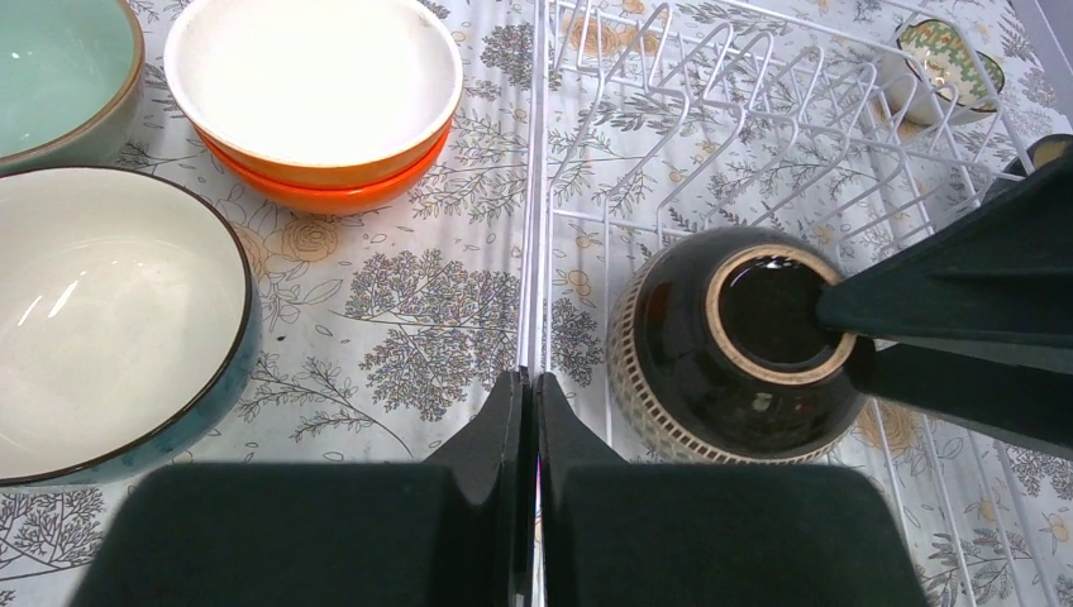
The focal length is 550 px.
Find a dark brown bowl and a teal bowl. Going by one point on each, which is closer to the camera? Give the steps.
Dark brown bowl: at (735, 392), depth ≈ 18.6 cm
Teal bowl: at (72, 44), depth ≈ 24.2 cm
Depths: 18.6 < 24.2
Closer: dark brown bowl
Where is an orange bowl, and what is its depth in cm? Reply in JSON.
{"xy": [348, 201], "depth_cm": 23.4}
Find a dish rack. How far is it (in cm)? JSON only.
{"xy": [810, 170], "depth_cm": 38.9}
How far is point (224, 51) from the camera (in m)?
0.235
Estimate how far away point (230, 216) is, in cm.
26.8
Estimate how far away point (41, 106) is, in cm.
25.8
